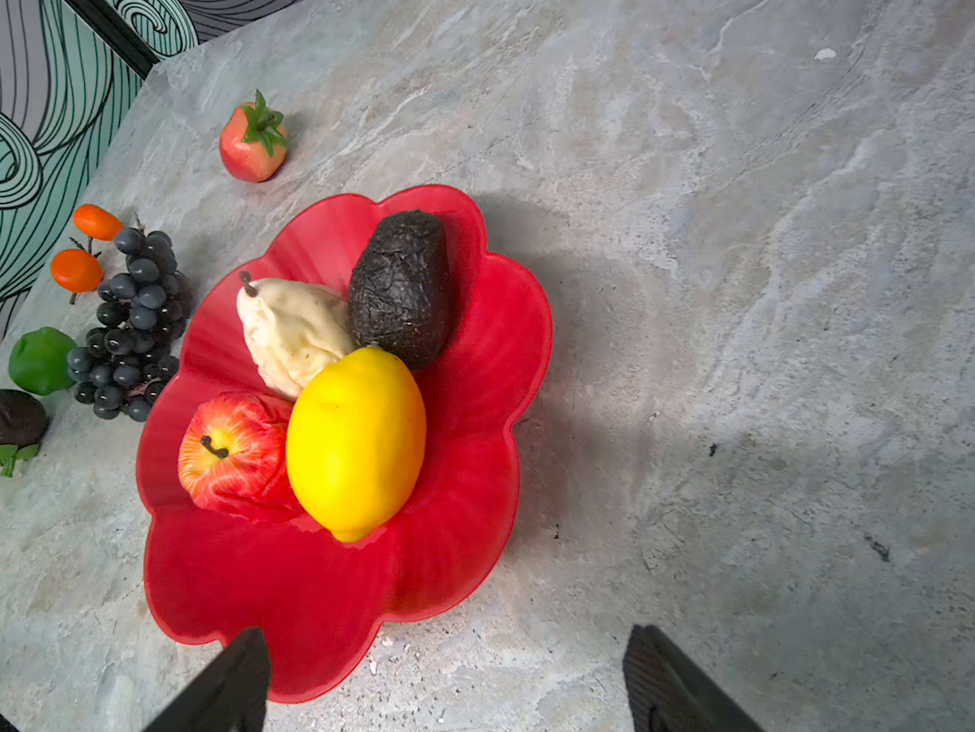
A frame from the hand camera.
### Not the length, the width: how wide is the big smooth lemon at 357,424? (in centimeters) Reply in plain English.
7.5 centimetres wide.

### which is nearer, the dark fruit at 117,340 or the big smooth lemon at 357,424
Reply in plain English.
The big smooth lemon is nearer the lens.

